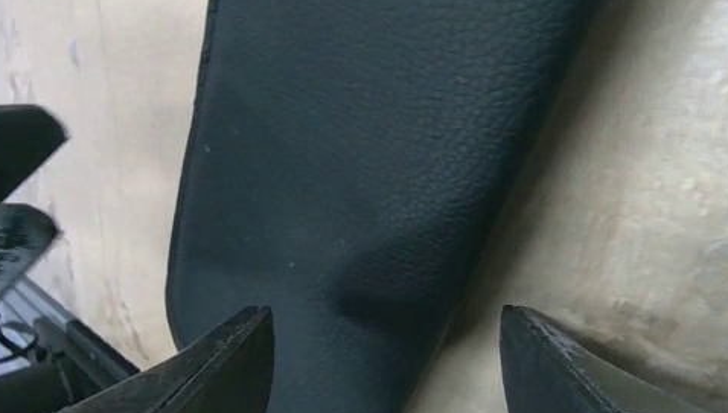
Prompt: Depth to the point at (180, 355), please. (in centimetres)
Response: 10.5 cm.

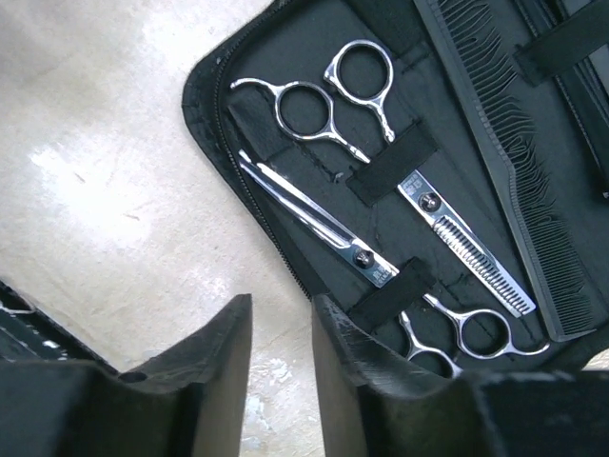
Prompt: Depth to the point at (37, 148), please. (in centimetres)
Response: 18.2 cm.

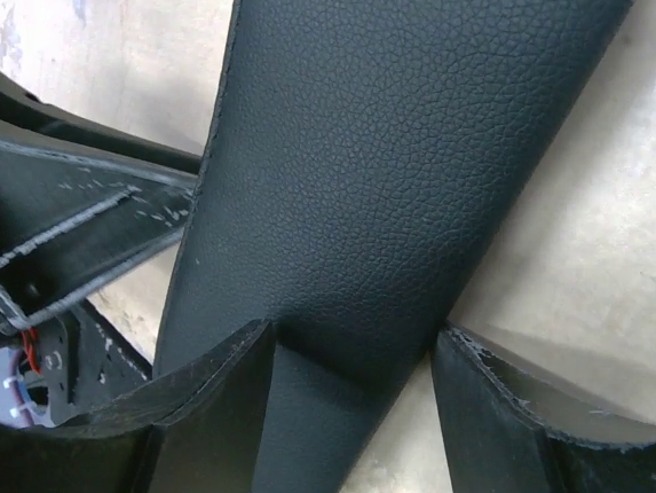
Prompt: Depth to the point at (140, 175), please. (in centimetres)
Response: 17.2 cm.

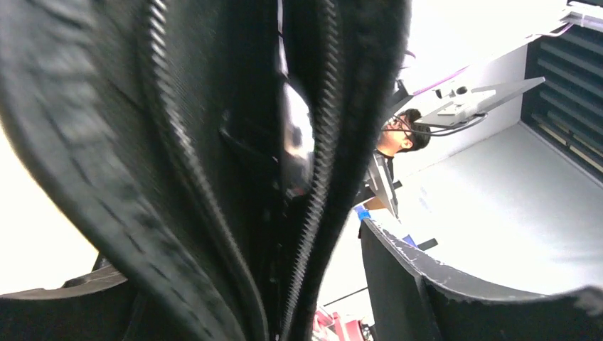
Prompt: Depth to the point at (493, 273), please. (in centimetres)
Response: 257.3 cm.

